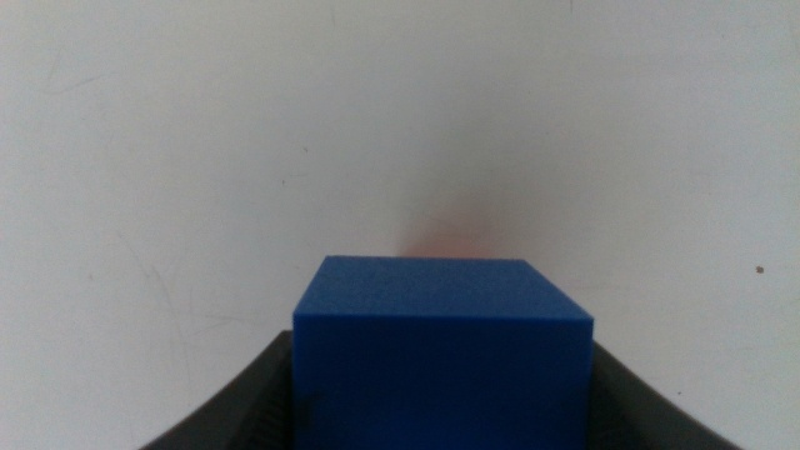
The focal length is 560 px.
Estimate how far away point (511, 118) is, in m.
0.264
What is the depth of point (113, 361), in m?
0.273
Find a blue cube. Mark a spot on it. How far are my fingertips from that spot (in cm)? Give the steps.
Where the fingertips would meet: at (431, 374), depth ≈ 11.9 cm
Blue cube: at (443, 344), depth ≈ 10.1 cm
Ahead = object depth − fingertip depth = 10.1 − 11.9 = -1.8 cm
Right of the fingertips ≈ 0.1 cm
Down from the fingertips ≈ -1.0 cm
Straight-line distance = √(ahead² + right² + down²) = √((-1.8)² + 0.1² + (-1.0)²) = 2.1 cm
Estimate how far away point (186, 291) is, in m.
0.270
